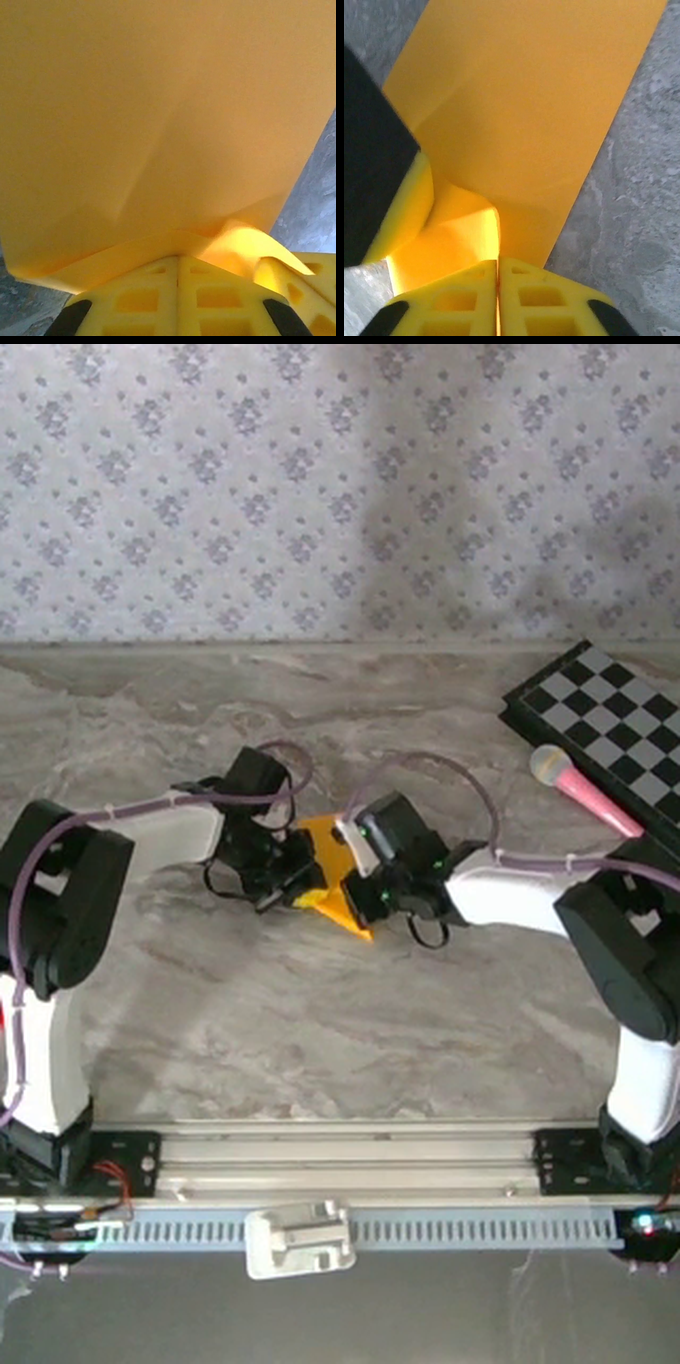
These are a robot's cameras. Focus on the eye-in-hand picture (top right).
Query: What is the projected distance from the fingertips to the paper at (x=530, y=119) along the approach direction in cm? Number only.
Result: 4.1
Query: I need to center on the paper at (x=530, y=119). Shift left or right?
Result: right
